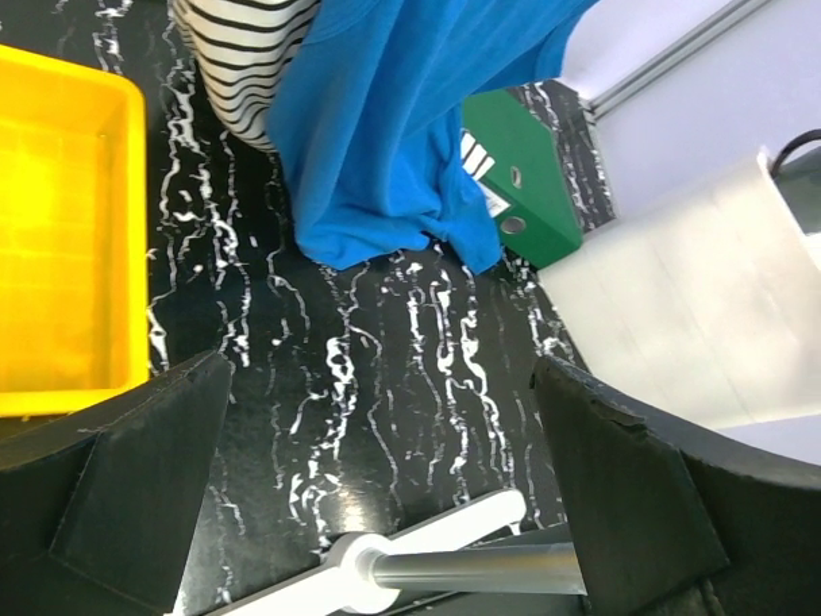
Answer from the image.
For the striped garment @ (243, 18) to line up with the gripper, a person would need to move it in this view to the right.
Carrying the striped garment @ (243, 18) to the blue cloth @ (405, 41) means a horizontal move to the right in the frame.
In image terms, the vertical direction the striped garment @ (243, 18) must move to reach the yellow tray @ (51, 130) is down.
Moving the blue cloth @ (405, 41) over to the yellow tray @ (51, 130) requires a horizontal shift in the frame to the left.
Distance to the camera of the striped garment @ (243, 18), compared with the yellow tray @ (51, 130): closer.
